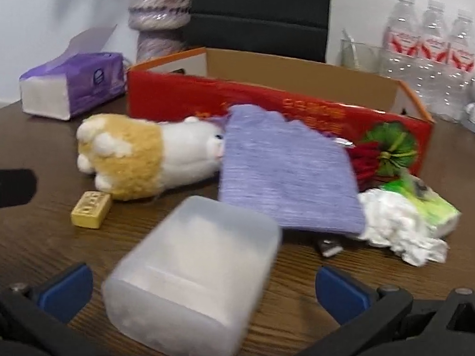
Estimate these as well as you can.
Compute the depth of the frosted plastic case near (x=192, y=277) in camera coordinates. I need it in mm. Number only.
151
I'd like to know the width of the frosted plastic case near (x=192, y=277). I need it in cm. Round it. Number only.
7
